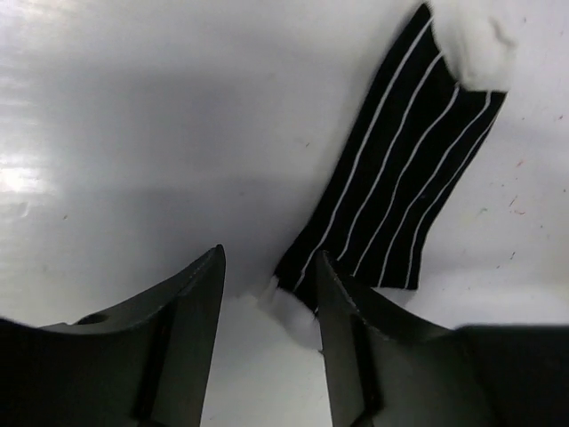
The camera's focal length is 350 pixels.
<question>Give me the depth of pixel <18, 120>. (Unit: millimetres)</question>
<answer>105</answer>
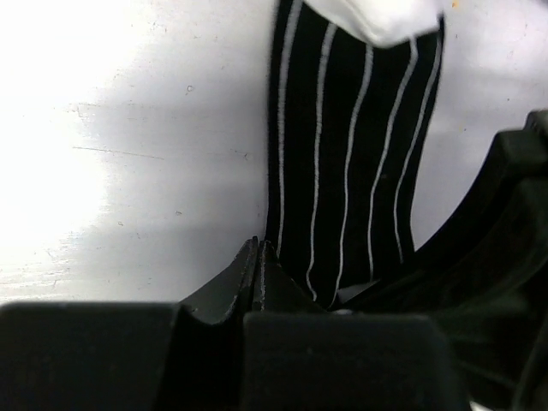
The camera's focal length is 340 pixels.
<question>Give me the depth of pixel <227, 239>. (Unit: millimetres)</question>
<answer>147</answer>
